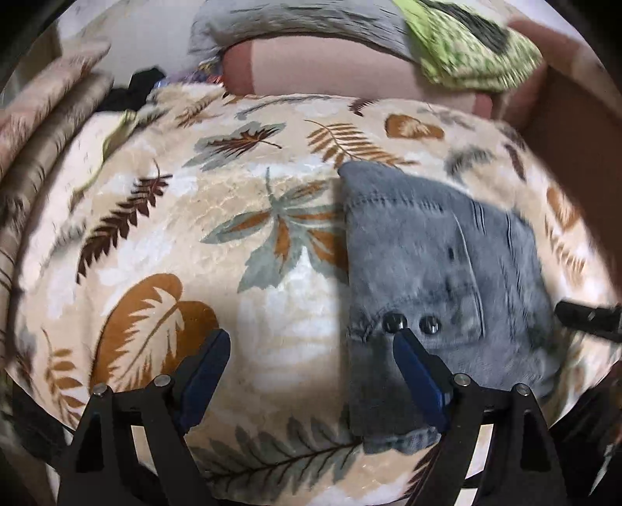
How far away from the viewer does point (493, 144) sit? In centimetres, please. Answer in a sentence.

Point (493, 144) appears at a camera distance of 36.7 cm.

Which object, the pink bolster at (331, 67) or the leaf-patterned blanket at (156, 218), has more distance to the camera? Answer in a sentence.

Given the pink bolster at (331, 67) and the leaf-patterned blanket at (156, 218), the farther one from the lens is the pink bolster.

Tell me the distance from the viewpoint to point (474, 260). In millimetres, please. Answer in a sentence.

Along the camera's viewing axis, point (474, 260) is 148 mm out.

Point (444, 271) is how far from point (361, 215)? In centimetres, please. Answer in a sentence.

The direct distance between point (361, 215) and point (444, 271) works out to 7.3 cm.

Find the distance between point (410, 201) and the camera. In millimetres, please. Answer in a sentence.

From where the picture was taken, point (410, 201) is about 181 mm away.

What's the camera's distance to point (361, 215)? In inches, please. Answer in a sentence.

From the lens, point (361, 215) is about 6.7 in away.

